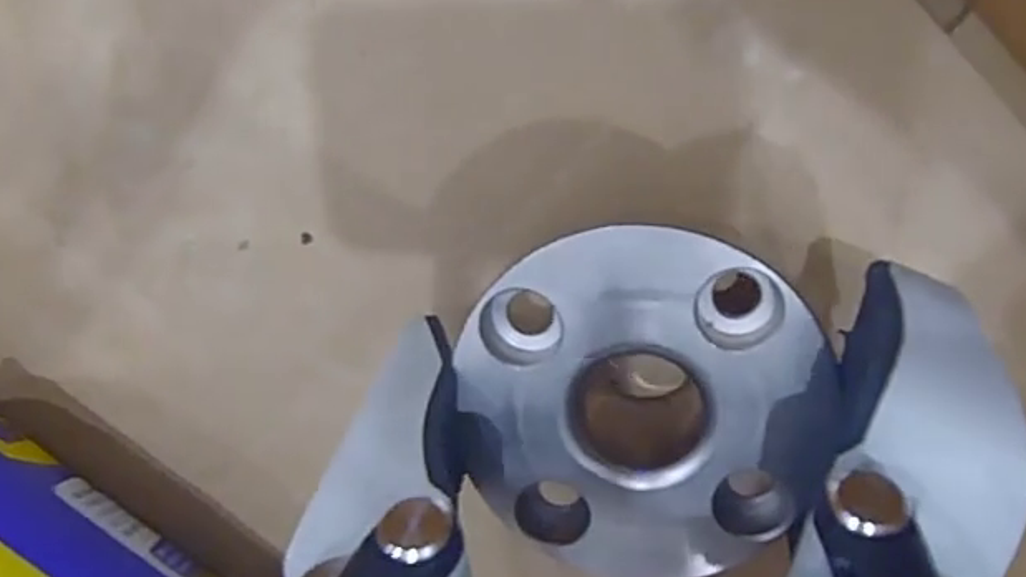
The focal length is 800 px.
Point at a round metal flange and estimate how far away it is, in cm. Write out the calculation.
Location: (655, 397)
Edges: (472, 423), (837, 380)
Span in the image = sqrt((837 - 472)^2 + (423 - 380)^2) = 368 px
Actual span ≈ 5.0 cm
Depth = focal length * actual span / span in the image = 800 * 5.0 / 368 = 10.9 cm
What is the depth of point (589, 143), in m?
0.127
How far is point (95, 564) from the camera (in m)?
0.129
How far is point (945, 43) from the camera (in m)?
0.116
